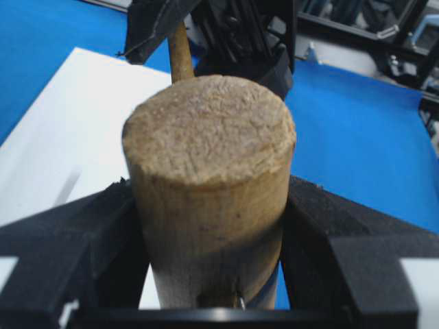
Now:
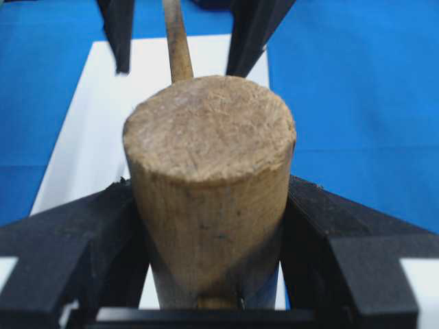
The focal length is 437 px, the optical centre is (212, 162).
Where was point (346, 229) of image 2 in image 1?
on the gripper
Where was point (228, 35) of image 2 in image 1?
hidden
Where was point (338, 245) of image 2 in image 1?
on the gripper
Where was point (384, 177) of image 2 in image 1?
hidden
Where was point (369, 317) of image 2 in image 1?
on the gripper
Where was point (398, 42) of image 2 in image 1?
[352, 141]
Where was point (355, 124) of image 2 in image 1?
hidden
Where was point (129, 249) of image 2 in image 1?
on the gripper
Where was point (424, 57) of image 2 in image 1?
[371, 161]
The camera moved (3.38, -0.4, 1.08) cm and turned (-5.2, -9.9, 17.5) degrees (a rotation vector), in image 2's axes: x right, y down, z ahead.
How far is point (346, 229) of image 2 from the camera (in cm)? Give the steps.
Match in image 1: it moves with the camera, so can't triangulate
Depth ≈ 9.7 cm
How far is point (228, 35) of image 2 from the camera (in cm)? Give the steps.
Match in image 1: hidden, so can't triangulate
Depth ≈ 56.8 cm
